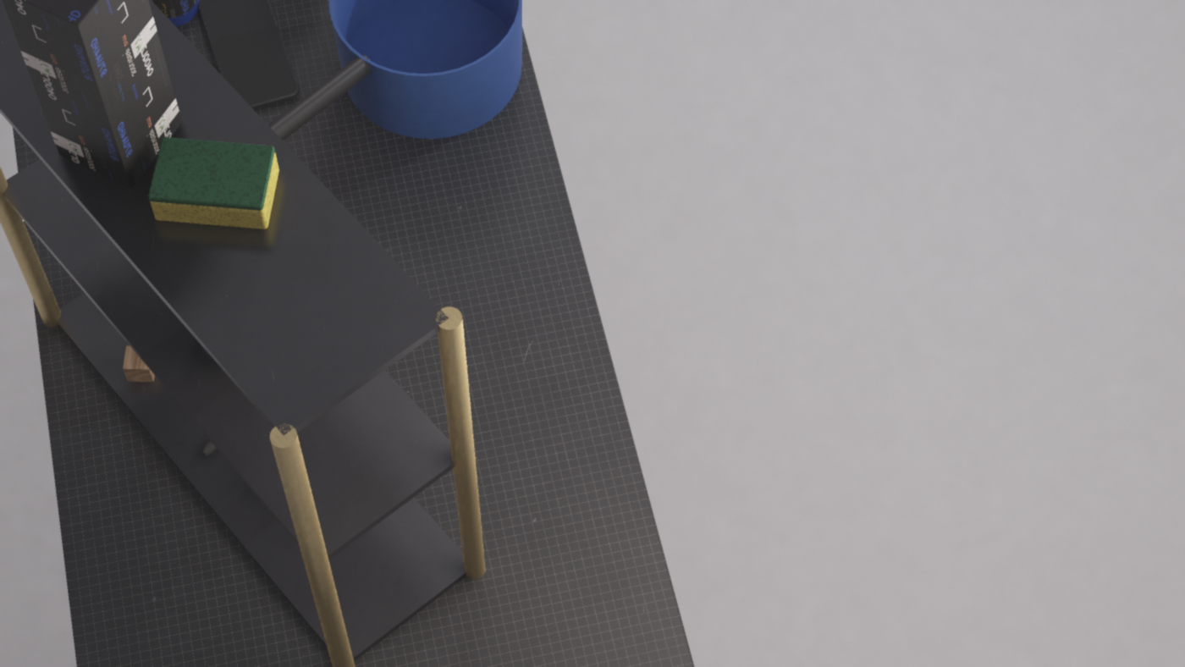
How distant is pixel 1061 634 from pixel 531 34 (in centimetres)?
123.7

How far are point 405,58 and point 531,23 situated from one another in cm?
108.5

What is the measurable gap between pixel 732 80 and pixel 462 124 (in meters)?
1.14

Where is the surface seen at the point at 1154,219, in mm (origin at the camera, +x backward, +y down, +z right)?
(-3210, -170, 841)

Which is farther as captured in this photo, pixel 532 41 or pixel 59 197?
pixel 532 41

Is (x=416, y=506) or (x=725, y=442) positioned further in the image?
(x=725, y=442)

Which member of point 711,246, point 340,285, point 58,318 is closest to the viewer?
point 340,285

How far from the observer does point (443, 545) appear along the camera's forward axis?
2034 millimetres

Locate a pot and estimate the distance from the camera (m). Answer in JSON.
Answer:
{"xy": [420, 51], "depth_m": 2.326}

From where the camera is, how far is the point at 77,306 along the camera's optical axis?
2.16 m

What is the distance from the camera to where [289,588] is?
2.01m

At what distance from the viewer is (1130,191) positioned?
3.23 metres

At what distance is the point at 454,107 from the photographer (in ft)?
7.32

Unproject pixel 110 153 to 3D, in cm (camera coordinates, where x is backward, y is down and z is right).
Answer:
(-163.8, -13.7, -36.8)

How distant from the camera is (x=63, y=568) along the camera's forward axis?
292.0 cm

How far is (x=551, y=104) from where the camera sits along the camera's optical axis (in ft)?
10.85

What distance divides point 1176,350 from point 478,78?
1.34m

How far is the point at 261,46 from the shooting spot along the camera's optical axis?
2.32 metres
